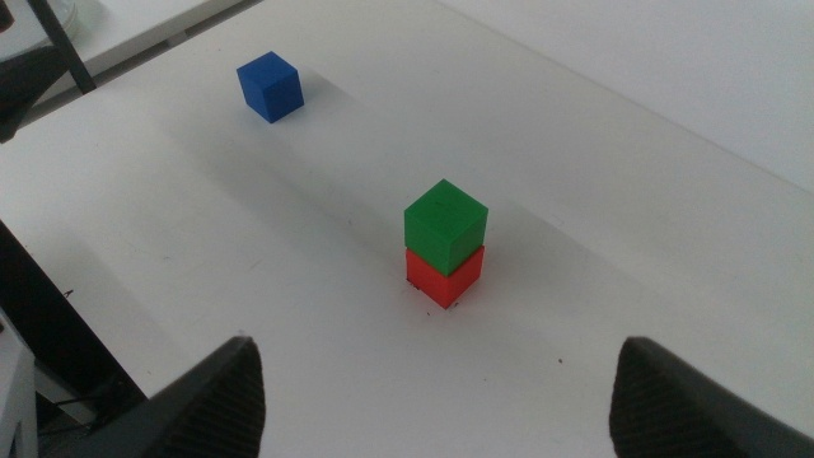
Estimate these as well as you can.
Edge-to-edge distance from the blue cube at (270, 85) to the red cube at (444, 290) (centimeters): 26
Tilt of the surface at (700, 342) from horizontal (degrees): 0
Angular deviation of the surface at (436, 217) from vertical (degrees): 88
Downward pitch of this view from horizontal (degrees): 55
